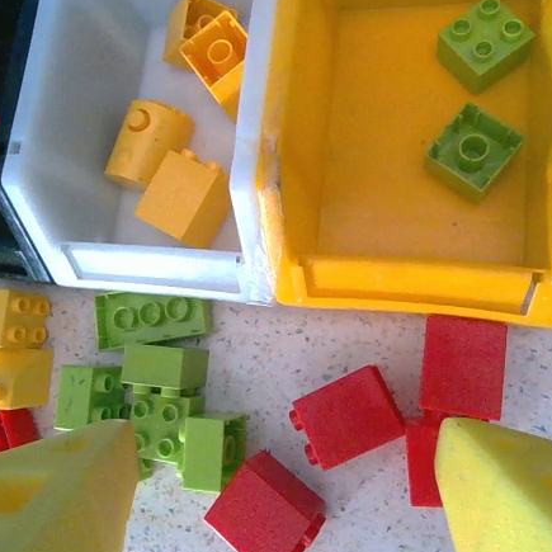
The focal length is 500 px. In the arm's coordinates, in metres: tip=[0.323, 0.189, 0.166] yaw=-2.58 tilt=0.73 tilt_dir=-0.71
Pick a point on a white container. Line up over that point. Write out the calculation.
White container: at (105, 1)
Spot straight below the gripper: (360, 409)
Gap right in the image ≈ -0.124 m
Gap up in the image ≈ 0.212 m
Image right, in the arm's axes = (cos(yaw), sin(yaw)) = (cos(-2.58), sin(-2.58)) = (-0.846, -0.533)
Image up, in the arm's axes = (-sin(yaw), cos(yaw)) = (0.533, -0.846)
Move = gap right × image right + gap up × image up = -0.124 × (-0.846, -0.533) + 0.212 × (0.533, -0.846) = (0.218, -0.113) m
Goal = tip + move = (0.323, 0.189) + (0.218, -0.113) = (0.541, 0.076) m
Distance to move = √(0.218² + (-0.113)²) = 0.246 m
Already lined up (within 0.02 m)? 0.246 ≥ 0.02, so no
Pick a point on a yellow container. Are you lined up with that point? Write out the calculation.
Yellow container: at (366, 234)
Spot straight below the gripper: (360, 409)
Gap right in the image ≈ 0.004 m
Gap up in the image ≈ 0.084 m
Image right, in the arm's axes = (cos(yaw), sin(yaw)) = (cos(-2.58), sin(-2.58)) = (-0.846, -0.533)
Image up, in the arm's axes = (-sin(yaw), cos(yaw)) = (0.533, -0.846)
Move = gap right × image right + gap up × image up = 0.004 × (-0.846, -0.533) + 0.084 × (0.533, -0.846) = (0.041, -0.073) m
Goal = tip + move = (0.323, 0.189) + (0.041, -0.073) = (0.364, 0.116) m
Distance to move = √(0.041² + (-0.073)²) = 0.084 m
Lined up (within 0.02 m)? 0.084 ≥ 0.02, so no
